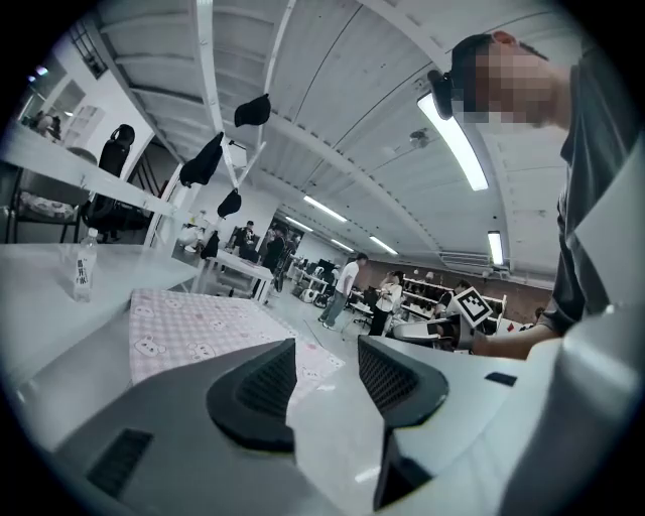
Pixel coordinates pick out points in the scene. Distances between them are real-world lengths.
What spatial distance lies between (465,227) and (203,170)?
3662mm

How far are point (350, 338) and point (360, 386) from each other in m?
1.409

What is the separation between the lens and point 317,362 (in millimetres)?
564

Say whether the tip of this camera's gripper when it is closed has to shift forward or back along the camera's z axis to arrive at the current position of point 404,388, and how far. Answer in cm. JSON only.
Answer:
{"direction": "back", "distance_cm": 6.1}

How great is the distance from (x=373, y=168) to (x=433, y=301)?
3.338 meters

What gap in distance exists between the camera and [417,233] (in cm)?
303.5

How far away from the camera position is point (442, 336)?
7.96 inches

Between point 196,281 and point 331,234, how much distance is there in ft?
11.936

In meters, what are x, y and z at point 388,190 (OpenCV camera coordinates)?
(1.180, -1.262, 2.537)

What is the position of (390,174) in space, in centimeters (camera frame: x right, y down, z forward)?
(105.4, -135.1, 213.0)

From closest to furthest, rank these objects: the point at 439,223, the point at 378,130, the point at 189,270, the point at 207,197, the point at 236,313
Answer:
1. the point at 236,313
2. the point at 189,270
3. the point at 378,130
4. the point at 439,223
5. the point at 207,197

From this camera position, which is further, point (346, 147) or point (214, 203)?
point (214, 203)

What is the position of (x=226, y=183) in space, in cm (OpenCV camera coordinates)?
(-291.0, -225.6, 380.5)

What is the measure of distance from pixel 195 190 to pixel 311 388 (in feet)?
5.985

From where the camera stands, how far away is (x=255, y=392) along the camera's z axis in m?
0.054

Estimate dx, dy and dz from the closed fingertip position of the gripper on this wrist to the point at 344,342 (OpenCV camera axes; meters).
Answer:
(0.349, 1.424, 2.404)

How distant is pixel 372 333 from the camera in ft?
8.586

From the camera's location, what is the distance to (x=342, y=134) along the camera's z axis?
1.763 m

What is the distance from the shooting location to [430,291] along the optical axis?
3500 millimetres

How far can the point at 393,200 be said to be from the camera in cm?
264.0

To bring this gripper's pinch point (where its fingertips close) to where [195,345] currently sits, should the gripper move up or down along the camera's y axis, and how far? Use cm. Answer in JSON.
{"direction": "down", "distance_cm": 21.1}

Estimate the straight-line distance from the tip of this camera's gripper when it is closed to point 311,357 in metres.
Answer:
0.608

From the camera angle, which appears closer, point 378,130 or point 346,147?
point 378,130

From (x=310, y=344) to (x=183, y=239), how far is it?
3351mm

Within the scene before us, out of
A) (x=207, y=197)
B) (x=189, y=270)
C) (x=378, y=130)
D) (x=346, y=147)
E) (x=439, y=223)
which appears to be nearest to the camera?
(x=189, y=270)

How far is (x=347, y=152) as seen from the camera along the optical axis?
2.077 m

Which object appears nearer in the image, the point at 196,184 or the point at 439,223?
the point at 196,184
